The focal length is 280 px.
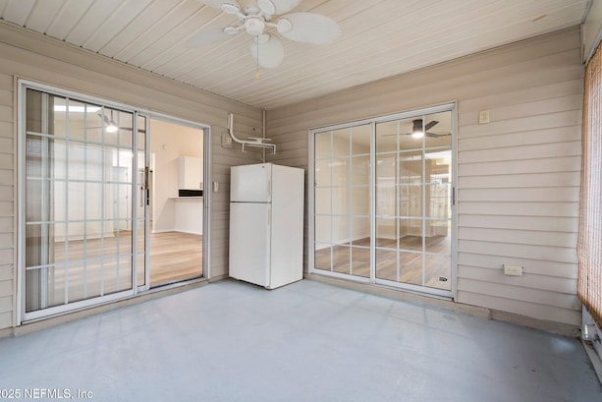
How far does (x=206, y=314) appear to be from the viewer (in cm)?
284

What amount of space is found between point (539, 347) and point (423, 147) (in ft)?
6.97

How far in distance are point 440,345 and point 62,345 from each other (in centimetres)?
298

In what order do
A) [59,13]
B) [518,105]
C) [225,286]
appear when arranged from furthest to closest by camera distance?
1. [225,286]
2. [518,105]
3. [59,13]

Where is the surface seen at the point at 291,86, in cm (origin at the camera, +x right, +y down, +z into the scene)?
(-13, -149, 370)

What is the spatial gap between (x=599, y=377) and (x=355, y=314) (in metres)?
1.73

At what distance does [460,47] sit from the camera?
8.95ft

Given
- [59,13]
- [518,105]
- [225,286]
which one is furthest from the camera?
[225,286]

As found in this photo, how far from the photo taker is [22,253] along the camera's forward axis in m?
2.40

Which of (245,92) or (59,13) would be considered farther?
(245,92)

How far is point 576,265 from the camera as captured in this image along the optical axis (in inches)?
93.9

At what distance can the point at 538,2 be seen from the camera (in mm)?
2116

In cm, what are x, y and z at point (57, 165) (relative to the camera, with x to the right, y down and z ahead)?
(-231, -34, 266)

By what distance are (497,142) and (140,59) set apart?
369cm

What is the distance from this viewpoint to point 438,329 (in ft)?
8.25

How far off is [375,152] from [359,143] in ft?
0.94

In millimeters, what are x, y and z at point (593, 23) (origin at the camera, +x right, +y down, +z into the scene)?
(2120, -1288, 2073)

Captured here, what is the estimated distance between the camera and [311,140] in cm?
420

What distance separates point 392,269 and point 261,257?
1.70m

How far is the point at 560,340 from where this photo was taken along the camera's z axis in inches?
91.9

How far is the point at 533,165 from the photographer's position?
101 inches

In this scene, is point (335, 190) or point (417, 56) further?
point (335, 190)

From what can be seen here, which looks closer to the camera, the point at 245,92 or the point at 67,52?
the point at 67,52
